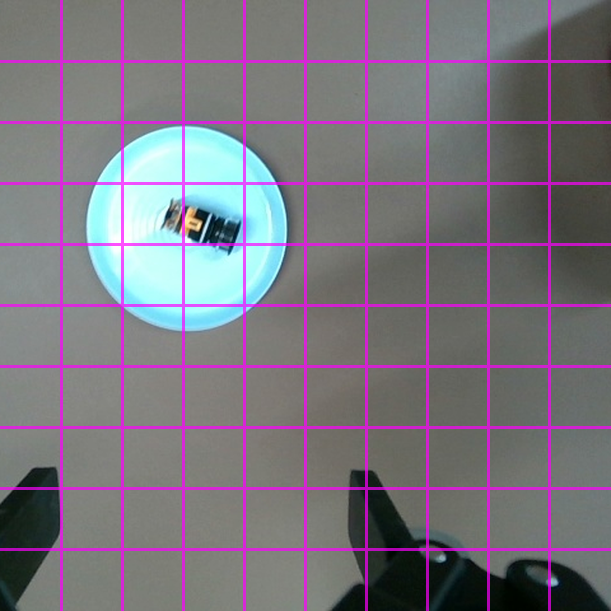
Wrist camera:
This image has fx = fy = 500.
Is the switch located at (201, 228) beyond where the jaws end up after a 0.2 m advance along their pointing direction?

yep

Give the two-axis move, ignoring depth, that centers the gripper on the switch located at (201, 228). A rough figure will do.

left by 0.02 m and up by 0.11 m

